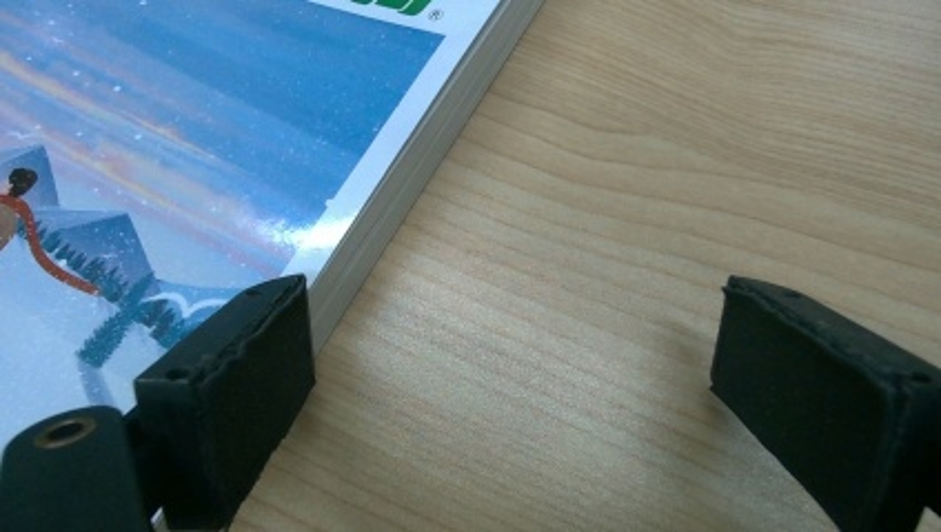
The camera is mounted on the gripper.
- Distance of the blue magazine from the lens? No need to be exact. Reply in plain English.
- The depth of the blue magazine is 114 mm.
